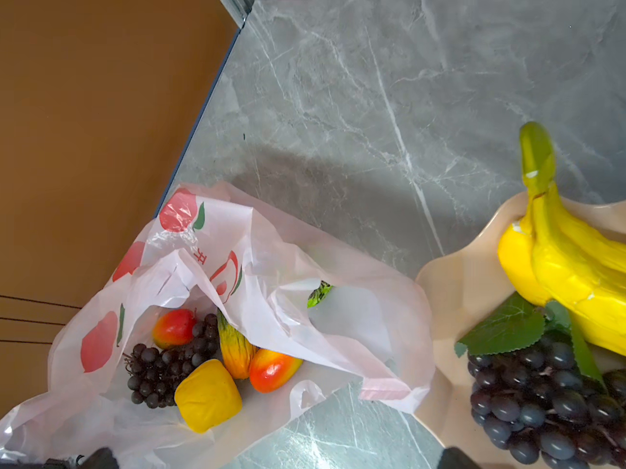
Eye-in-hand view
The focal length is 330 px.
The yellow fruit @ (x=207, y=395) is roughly 0.07 m across.
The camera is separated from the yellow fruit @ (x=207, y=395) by 0.38 m.
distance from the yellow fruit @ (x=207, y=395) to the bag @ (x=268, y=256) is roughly 0.20 m
